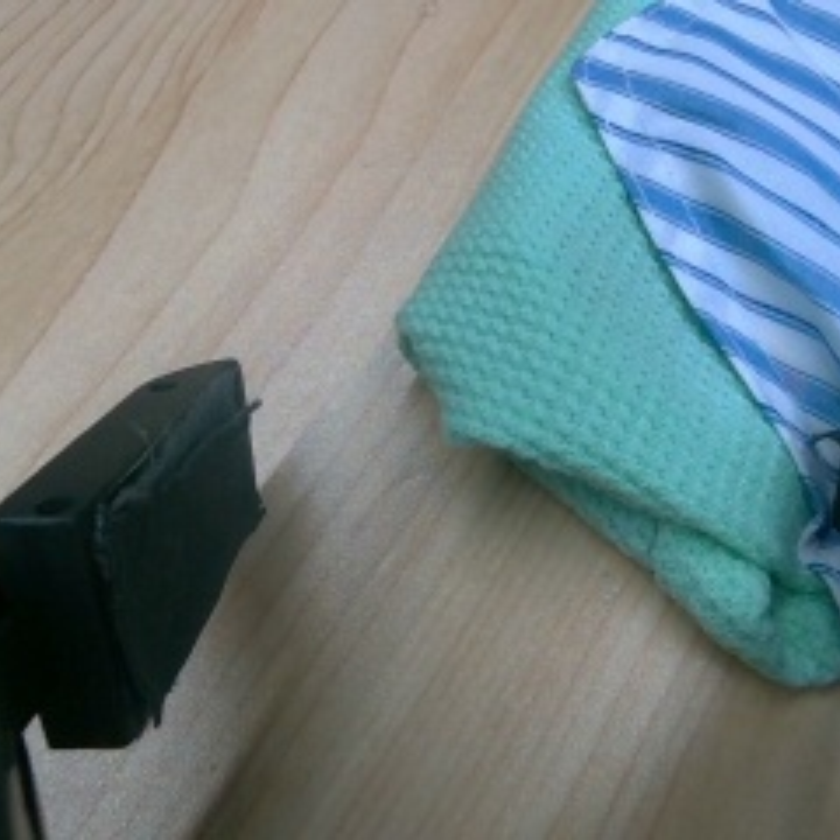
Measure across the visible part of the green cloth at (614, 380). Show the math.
Physical size ≈ 3.2 cm
Edge pixels: (452, 437), (713, 346)
Size in pixels = √((713 - 452)² + (437 - 346)²) = 276 px
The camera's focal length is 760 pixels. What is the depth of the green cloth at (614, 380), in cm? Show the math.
Depth = focal length · physical size / size in pixels = 760 · 3.2 / 276 = 8.8 cm
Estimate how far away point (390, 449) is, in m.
0.108
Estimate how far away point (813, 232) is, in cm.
9.1
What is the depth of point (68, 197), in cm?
12.5
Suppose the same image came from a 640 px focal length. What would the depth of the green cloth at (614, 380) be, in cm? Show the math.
Depth = focal length · physical size / size in pixels = 640 · 3.2 / 276 = 7.4 cm
